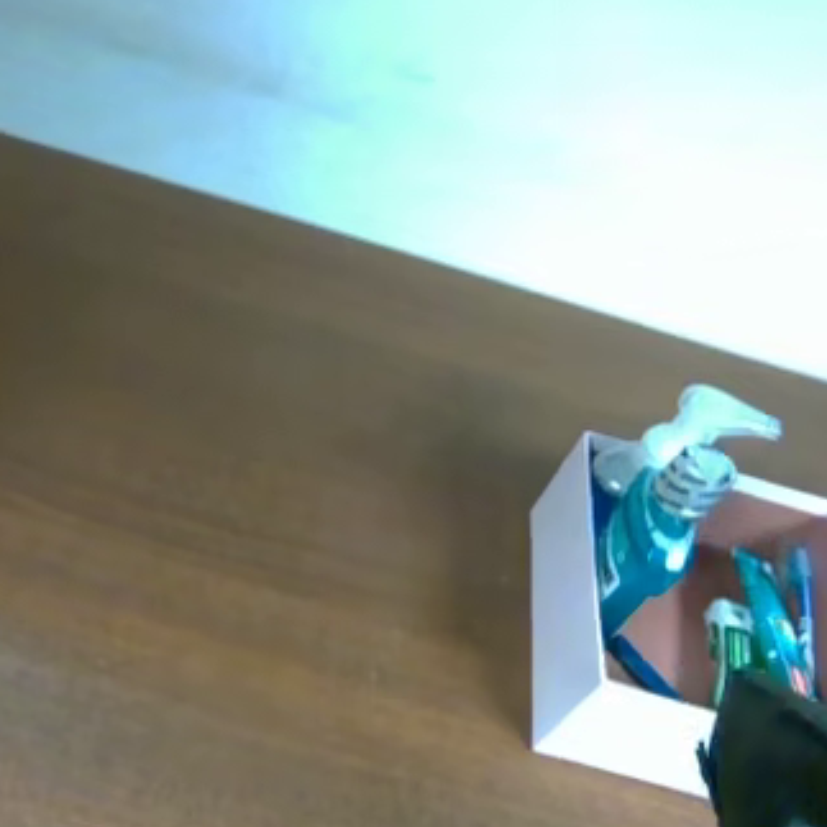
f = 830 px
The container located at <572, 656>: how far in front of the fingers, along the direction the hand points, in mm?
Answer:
301 millimeters or so.
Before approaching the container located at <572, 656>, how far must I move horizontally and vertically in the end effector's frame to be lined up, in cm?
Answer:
You'd move 14.6 centimeters right and 25.6 centimeters down.
